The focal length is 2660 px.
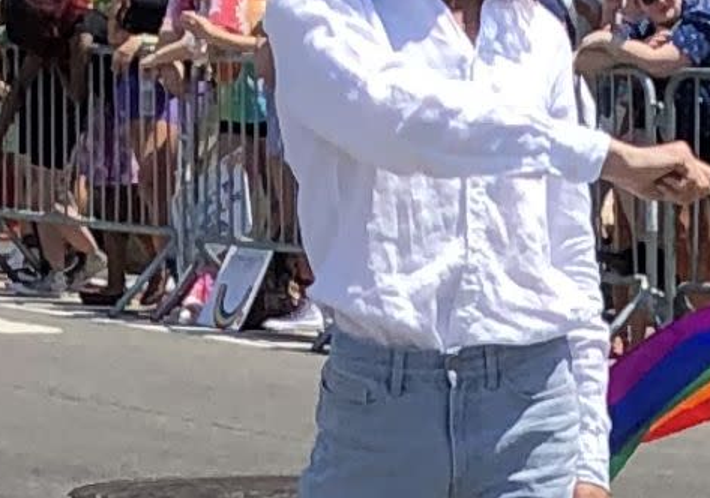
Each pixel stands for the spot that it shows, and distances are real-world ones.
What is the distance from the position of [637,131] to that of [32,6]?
3.73 m

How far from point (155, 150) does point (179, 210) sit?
13.7 inches

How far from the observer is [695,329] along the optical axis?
173 inches

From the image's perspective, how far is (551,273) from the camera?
389 cm

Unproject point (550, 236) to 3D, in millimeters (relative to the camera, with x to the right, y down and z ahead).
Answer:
(288, -19, 3920)

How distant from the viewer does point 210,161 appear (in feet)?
42.4

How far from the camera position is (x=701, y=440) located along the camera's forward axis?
9.61m

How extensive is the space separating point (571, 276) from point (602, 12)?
9036mm

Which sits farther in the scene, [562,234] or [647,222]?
[647,222]

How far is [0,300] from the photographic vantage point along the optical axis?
13727mm

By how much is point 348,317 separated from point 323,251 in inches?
4.3

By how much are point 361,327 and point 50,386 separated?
7047mm

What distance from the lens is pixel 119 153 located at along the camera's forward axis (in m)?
13.4

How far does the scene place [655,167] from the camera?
148 inches

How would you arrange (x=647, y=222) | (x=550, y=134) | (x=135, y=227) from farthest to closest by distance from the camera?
(x=135, y=227) → (x=647, y=222) → (x=550, y=134)

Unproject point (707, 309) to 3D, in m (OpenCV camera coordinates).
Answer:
(0.59, 0.10, 4.47)

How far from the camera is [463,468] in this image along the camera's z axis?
3.88 meters

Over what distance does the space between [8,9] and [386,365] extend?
9.81m

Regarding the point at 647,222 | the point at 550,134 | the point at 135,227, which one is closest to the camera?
the point at 550,134

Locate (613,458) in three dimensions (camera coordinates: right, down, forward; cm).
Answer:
(42, 34, 433)

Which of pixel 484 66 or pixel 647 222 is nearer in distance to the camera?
pixel 484 66

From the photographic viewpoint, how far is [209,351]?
11878 mm

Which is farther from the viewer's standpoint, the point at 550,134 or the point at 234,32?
the point at 234,32
